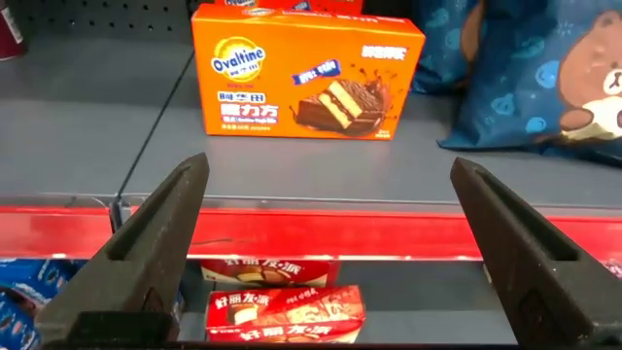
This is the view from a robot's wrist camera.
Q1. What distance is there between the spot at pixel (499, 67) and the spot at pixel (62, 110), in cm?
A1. Roughly 41.8 cm.

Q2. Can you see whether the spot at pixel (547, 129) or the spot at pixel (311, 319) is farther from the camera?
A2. The spot at pixel (311, 319).

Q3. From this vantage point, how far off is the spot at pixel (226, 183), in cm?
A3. Roughly 25.6 cm.

